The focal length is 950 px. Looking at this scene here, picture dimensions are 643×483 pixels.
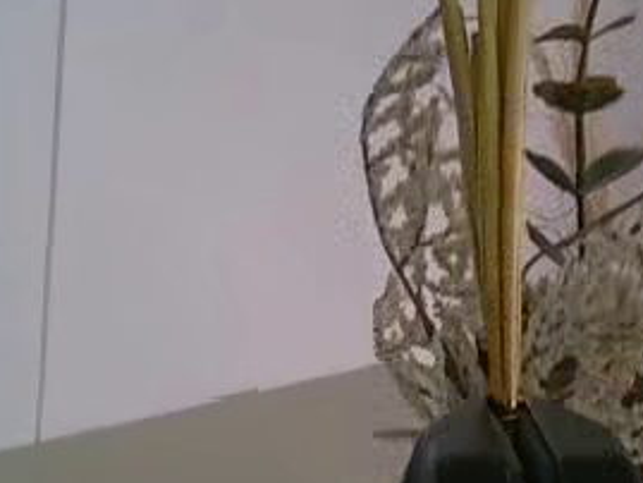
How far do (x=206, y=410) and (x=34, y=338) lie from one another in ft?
0.595

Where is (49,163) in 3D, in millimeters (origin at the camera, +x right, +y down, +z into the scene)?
(-174, -48, 639)

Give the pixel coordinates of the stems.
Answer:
(495, 149)

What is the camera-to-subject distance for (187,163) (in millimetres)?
722

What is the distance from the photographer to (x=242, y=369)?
2.666ft

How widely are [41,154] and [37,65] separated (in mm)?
55

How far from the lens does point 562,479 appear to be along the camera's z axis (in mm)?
72

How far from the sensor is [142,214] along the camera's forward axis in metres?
0.702

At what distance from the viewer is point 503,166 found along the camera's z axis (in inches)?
3.64

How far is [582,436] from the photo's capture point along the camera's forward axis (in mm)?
78

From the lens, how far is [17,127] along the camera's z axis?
61.9 cm

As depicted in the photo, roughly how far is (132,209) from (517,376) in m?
0.621

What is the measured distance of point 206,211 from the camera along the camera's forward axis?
0.745 metres

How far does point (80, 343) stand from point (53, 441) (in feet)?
0.250

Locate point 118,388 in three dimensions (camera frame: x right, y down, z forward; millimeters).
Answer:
(-152, 112, 721)
